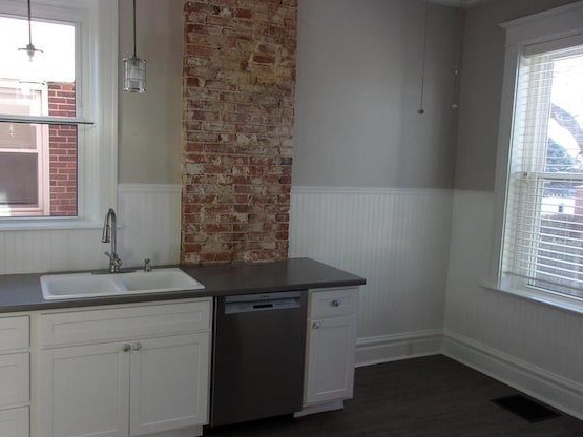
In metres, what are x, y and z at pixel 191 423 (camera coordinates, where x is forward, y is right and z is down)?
(2.71, -0.53, 1.10)

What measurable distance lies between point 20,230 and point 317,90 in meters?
2.11

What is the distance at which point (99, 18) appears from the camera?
9.50ft

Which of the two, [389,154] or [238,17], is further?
[389,154]

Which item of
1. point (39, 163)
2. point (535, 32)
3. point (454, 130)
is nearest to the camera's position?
point (39, 163)

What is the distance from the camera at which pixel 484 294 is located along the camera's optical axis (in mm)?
3938

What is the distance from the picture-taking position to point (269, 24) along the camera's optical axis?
327 cm

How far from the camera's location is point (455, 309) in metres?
4.22

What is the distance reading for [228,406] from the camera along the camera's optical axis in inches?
109

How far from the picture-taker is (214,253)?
326 cm

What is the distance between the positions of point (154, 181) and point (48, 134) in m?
0.65

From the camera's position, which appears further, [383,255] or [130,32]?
[383,255]

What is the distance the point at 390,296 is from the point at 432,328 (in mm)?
525

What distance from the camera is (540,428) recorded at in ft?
10.2

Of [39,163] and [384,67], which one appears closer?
[39,163]

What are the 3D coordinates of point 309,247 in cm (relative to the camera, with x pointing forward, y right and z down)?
(369, 13, 21)

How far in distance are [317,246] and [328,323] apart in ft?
2.68

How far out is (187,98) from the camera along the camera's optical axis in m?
3.08

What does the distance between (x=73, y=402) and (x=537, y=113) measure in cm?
337

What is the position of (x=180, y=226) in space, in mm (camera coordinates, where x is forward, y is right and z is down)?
(3226, -708, 50)

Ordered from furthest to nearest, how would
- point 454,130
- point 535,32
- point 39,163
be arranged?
point 454,130, point 535,32, point 39,163

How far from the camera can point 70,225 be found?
294cm

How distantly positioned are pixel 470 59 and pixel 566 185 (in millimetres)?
1293
